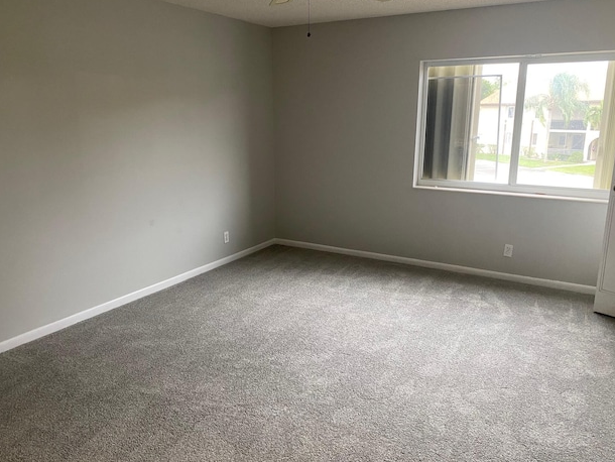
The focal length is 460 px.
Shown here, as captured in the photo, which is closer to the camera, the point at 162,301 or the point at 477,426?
the point at 477,426

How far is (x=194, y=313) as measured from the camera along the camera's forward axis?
11.5ft

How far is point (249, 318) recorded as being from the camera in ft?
11.2

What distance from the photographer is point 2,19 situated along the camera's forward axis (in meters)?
2.69

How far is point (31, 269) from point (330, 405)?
2152 millimetres

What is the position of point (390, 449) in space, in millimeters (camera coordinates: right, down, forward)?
(377, 990, 2083)

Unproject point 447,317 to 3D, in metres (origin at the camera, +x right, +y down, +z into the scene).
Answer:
(1.05, 0.65, 3.45)

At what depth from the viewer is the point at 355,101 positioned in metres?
4.63

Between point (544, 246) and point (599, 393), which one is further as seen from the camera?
point (544, 246)

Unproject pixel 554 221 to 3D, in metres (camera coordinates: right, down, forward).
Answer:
(2.12, -0.08, 3.94)

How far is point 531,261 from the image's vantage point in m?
4.11

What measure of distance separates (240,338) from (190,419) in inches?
34.2

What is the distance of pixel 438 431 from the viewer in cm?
220

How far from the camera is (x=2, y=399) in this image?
2436 millimetres

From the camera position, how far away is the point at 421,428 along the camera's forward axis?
2222mm

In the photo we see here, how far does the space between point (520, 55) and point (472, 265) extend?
74.8 inches

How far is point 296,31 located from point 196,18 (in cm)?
121

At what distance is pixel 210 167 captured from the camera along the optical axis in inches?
172

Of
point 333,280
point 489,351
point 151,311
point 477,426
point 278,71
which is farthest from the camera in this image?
point 278,71

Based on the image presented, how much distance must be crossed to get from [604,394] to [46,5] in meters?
4.03

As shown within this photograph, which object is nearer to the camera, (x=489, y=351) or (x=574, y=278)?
(x=489, y=351)

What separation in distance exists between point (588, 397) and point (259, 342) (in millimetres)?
1927

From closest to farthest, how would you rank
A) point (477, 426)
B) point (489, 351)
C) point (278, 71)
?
point (477, 426) → point (489, 351) → point (278, 71)
